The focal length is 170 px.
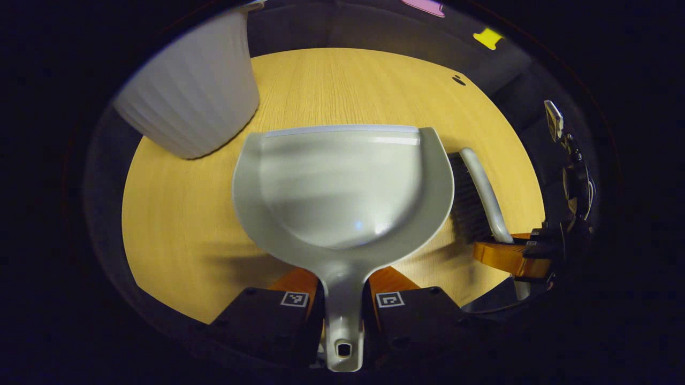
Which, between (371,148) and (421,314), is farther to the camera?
(371,148)

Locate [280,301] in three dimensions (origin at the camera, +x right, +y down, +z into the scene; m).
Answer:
(-0.030, 0.059, 0.064)

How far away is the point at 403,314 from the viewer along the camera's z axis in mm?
54

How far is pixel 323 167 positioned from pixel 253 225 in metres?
0.080

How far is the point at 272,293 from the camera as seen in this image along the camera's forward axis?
7.0 cm

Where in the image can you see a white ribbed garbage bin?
(192, 91)

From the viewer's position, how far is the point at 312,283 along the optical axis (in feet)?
0.300

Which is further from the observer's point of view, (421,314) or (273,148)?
(273,148)

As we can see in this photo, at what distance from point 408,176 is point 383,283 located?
10.5 cm

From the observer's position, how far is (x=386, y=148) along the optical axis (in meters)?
0.147

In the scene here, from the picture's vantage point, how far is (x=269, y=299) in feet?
0.212

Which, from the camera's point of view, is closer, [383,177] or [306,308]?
[306,308]

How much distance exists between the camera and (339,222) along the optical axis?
140 millimetres

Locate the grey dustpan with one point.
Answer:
(342, 187)

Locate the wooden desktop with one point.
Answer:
[176,230]

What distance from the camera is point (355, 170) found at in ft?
0.479

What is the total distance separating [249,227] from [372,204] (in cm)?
10.2

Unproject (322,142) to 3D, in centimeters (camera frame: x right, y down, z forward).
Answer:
(-1.6, -5.4, 14.5)

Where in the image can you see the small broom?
[479,198]

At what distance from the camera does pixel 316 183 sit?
0.475 ft
